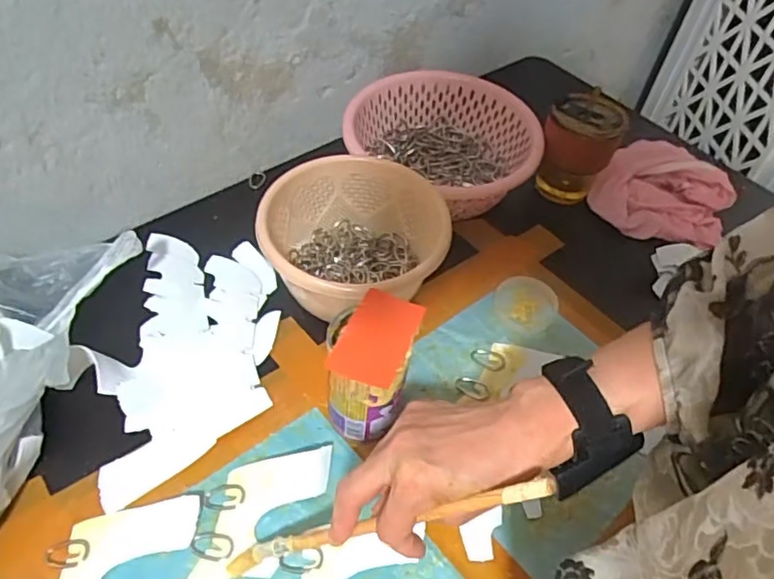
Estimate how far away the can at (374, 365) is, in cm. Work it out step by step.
Edge pixels: (384, 292), (344, 437)
True size ≈ 12.5 cm
Size in pixels = √((384 - 344)² + (437 - 292)²) = 150 px
Focal length ≈ 590 px
Distance = focal length · true size / size in pixels = 590 · 12.5 / 150 = 49.2 cm
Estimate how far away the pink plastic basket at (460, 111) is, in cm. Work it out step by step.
Edge pixels: (370, 83), (525, 181)
True size ≈ 22.0 cm
Size in pixels = √((525 - 370)² + (181 - 83)²) = 183 px
Distance = focal length · true size / size in pixels = 590 · 22.0 / 183 = 70.9 cm
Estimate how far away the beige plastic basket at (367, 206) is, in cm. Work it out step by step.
Edge pixels: (255, 236), (452, 236)
True size ≈ 19.4 cm
Size in pixels = 452 - 255 = 197 px
Distance = focal length · true size / size in pixels = 590 · 19.4 / 197 = 58.1 cm
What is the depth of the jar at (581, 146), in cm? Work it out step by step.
Edge pixels: (606, 96), (543, 197)
True size ≈ 14.0 cm
Size in pixels = √((606 - 543)² + (197 - 96)²) = 119 px
Distance = focal length · true size / size in pixels = 590 · 14.0 / 119 = 69.4 cm
